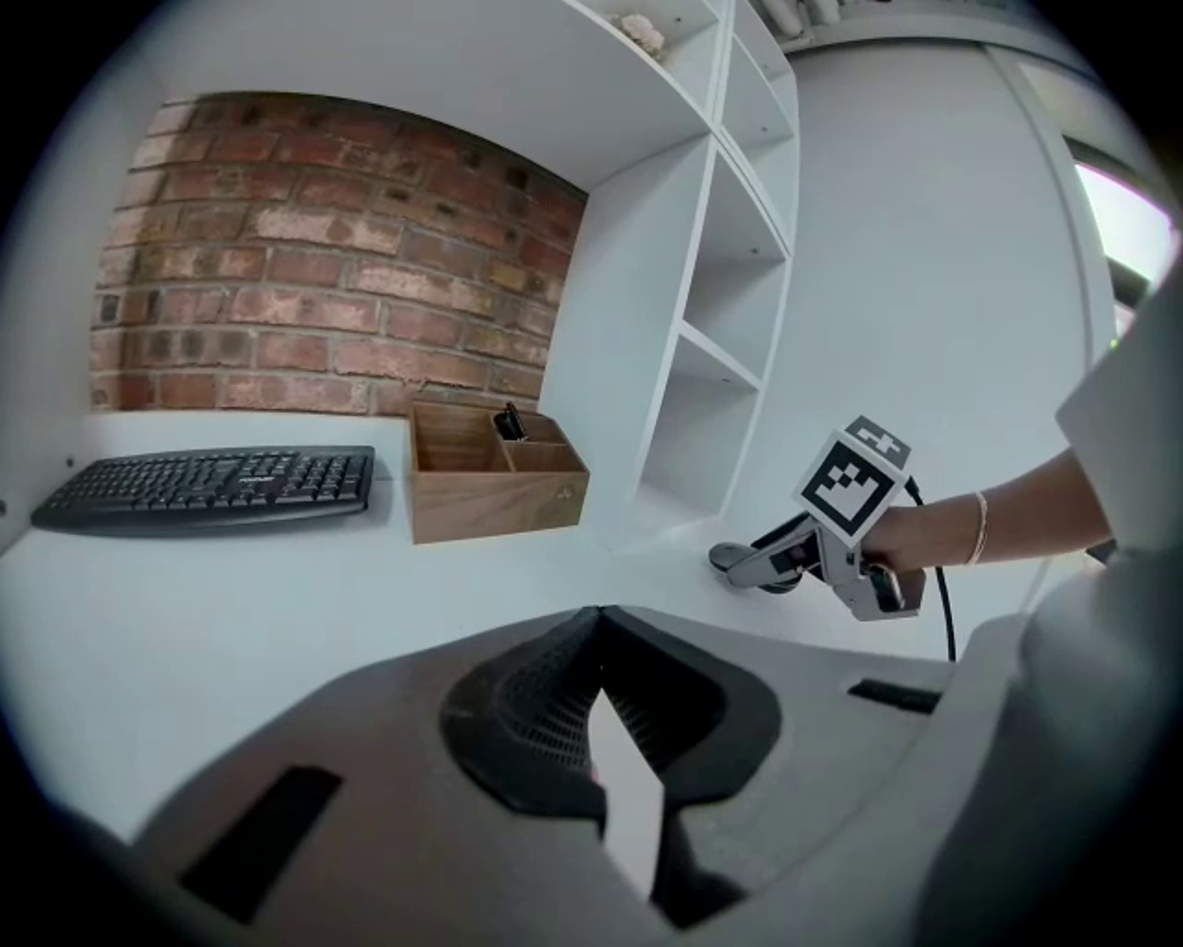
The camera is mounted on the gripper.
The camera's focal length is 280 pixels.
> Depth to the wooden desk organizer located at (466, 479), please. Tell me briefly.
The depth is 24.0 centimeters.
